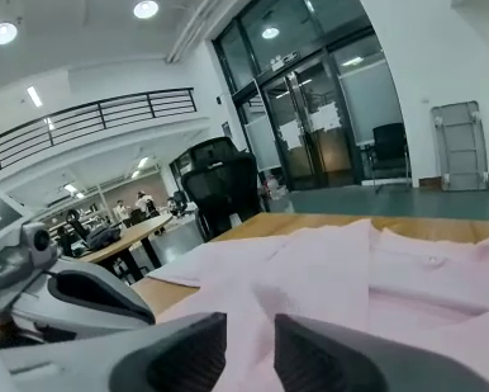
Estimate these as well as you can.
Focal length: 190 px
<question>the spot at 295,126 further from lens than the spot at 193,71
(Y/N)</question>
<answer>N</answer>
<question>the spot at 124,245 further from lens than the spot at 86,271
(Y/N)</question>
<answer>Y</answer>
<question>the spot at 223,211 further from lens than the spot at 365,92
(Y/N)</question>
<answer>N</answer>
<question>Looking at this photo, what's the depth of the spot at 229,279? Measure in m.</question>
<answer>0.3 m</answer>
